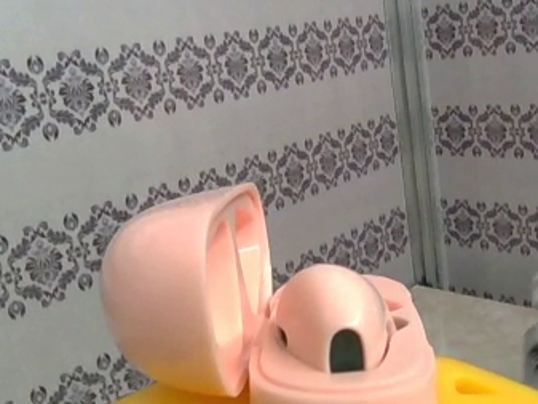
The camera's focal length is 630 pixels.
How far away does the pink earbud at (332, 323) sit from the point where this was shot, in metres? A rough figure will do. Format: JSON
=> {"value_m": 0.06}
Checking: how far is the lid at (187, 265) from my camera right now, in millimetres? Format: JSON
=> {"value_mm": 64}
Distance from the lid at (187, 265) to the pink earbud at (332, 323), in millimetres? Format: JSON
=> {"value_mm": 16}
